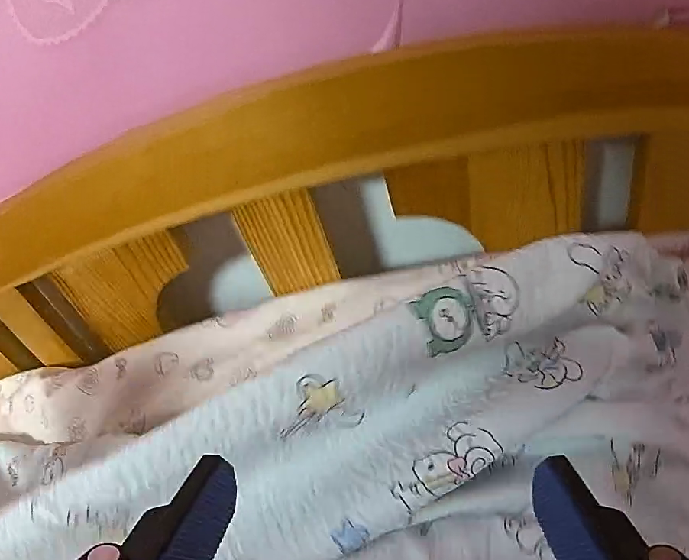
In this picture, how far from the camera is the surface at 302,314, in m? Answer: About 0.305 m.
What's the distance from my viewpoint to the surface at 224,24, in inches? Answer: About 9.5 in.
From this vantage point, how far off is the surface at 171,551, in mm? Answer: About 74 mm.
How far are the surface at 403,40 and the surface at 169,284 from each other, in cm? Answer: About 23.1 cm.
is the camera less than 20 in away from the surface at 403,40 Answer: Yes.
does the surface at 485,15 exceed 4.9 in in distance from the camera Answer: Yes.
